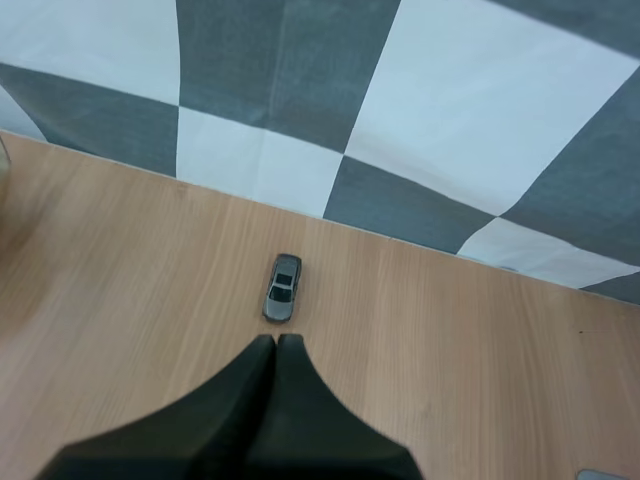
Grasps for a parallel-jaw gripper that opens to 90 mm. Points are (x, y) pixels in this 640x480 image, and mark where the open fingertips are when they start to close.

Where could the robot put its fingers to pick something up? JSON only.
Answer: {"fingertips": [[256, 284], [305, 296]]}

